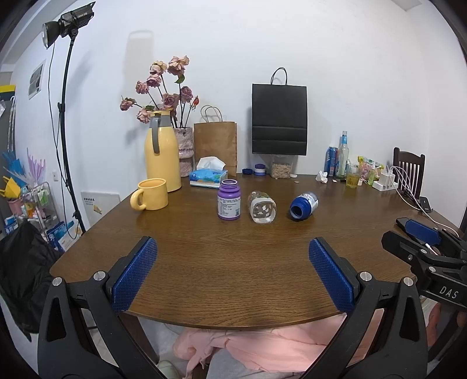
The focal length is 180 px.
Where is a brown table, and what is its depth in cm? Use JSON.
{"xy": [233, 262], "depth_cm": 32.1}
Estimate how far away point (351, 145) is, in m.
0.867
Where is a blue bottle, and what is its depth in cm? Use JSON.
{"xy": [303, 205], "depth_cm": 44.7}
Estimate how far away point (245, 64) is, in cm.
75.4
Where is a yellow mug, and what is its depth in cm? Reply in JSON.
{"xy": [151, 194], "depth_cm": 49.8}
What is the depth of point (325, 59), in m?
0.708
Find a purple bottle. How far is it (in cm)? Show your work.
Position in the image: (229, 203)
Endpoints: (217, 199), (240, 199)
Apparent size = 240 - 217 = 23 px
Real size ≈ 6.1 cm
Depth = focal length · real size / apparent size = 180 · 6.1 / 23 = 47.7 cm
